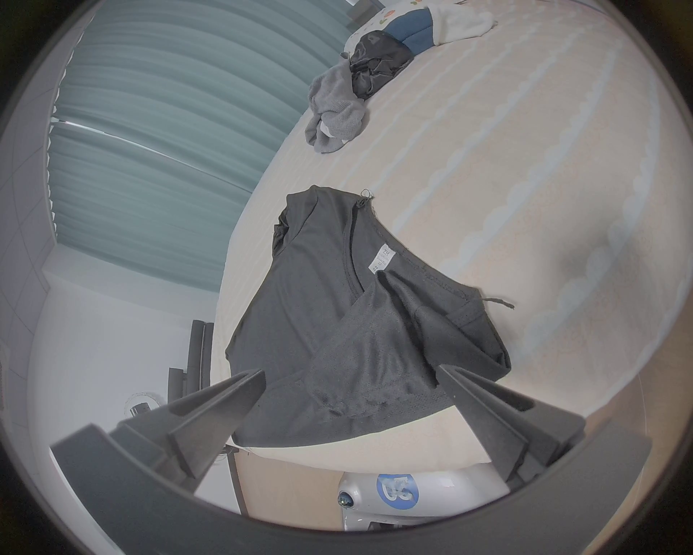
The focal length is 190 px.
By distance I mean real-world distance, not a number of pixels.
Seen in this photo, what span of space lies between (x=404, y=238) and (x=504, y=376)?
144mm

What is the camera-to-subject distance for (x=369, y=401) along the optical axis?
0.146 metres

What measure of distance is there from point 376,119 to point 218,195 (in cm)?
170.4

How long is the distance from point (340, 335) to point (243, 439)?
1.367 feet

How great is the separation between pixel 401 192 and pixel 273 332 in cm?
30.6

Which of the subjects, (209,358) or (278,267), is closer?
(278,267)

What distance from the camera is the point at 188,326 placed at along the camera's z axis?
181.8 centimetres

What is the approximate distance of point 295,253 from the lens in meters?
0.343

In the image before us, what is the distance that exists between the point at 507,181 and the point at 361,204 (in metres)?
0.166

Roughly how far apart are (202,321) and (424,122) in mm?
2671

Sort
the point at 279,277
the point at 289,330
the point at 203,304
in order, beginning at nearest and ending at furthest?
the point at 289,330 → the point at 279,277 → the point at 203,304

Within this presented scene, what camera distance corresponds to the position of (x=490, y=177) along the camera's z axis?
0.407 ft

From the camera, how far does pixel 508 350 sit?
3.63 inches

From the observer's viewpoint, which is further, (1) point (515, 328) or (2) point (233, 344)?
(2) point (233, 344)

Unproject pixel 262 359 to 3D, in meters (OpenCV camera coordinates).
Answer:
(-0.162, 0.159, 0.330)

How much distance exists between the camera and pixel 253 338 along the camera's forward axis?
1.288ft

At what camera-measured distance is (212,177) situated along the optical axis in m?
1.256

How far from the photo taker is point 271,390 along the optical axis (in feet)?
0.899

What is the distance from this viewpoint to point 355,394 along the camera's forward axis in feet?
0.515

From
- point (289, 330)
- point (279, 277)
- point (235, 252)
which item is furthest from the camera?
point (235, 252)

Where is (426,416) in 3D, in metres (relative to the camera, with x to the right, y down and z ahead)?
(0.060, 0.102, 0.112)

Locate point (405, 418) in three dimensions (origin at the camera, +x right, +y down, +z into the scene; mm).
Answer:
(46, 110, 121)
